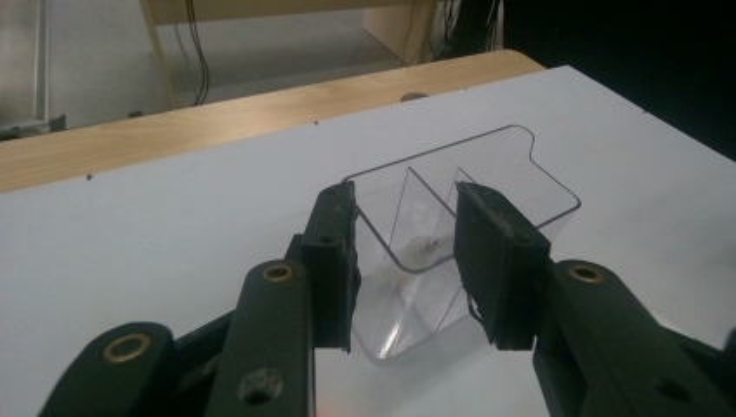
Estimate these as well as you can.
Please determine how far apart pixel (268, 223) and pixel (127, 148) are. Answer in cm. Just the number. -> 18.0
What's the camera depth reading for pixel (387, 251) (cm)? Just the number. -> 15.4
How far does pixel (625, 110) lie from the point of view of this shot (cm)? Just the number. -> 47.6
distance from camera to pixel (693, 251) (cm)? Just the number. -> 31.5
what is distance of pixel (268, 223) to the camera
Answer in cm. Just the number. -> 28.7
Which would the camera see as farther away: pixel (127, 148) or pixel (688, 299)? -> pixel (127, 148)
What is the Euclidean distance between pixel (387, 251) and pixel (693, 251) (cm)? Just the number. -> 31.3
Quick one: depth of pixel (269, 80) (cm)? Just the number. -> 172.3
